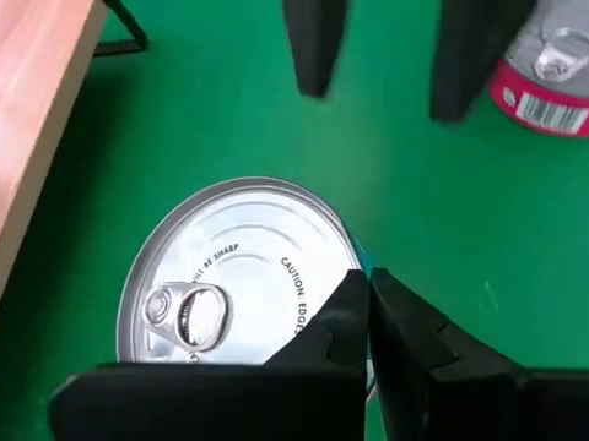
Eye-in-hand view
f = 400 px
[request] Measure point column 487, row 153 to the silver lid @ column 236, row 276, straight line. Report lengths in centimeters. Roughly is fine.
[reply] 14 centimeters.
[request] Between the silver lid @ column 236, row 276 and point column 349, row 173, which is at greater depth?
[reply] Point column 349, row 173.
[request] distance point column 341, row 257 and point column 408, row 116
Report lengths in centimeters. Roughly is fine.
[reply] 13 centimeters.
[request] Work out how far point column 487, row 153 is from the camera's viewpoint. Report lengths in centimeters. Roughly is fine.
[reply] 19 centimeters.
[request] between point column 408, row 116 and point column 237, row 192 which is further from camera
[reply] Point column 408, row 116.
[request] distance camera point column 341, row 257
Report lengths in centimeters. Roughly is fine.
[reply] 11 centimeters.
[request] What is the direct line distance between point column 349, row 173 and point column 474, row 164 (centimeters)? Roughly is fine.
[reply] 6 centimeters.
